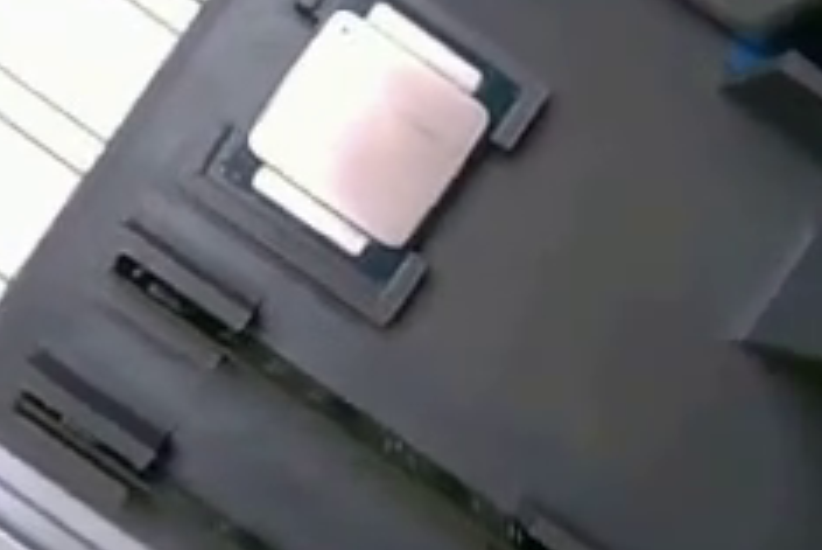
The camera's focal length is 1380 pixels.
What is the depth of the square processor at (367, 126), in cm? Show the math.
Physical size ≈ 4.2 cm
Endpoints: (287, 73), (450, 181)
Size in pixels = √((450 − 287)² + (181 − 73)²) = 196 px
Depth = focal length × physical size ÷ size in pixels = 1380 × 4.2 ÷ 196 = 29.6 cm
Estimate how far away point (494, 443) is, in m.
0.313
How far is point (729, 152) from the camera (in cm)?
31.1
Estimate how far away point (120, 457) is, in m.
0.300
